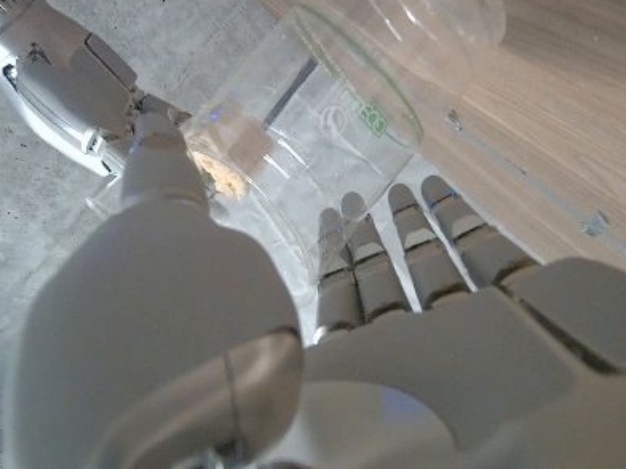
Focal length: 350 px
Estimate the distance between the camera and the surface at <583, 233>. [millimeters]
338 mm
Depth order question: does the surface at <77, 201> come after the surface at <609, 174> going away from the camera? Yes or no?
Yes
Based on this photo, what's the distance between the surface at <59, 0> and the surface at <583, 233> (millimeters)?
883 mm
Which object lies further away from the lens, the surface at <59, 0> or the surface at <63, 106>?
The surface at <59, 0>
